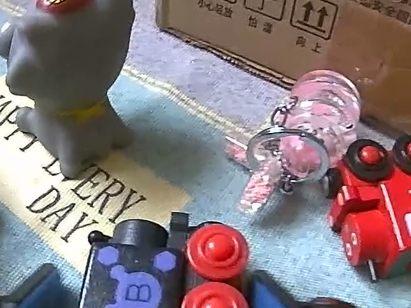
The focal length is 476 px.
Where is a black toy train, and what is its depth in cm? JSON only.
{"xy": [165, 303], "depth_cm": 13.1}
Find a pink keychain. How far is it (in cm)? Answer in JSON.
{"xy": [305, 124], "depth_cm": 17.3}
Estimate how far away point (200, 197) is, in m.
0.19
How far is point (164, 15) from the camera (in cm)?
24.6
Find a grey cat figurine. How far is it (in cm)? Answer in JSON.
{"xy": [69, 74], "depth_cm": 16.2}
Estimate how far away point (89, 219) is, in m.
0.18
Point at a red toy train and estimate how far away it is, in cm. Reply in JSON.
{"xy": [401, 214], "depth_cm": 15.3}
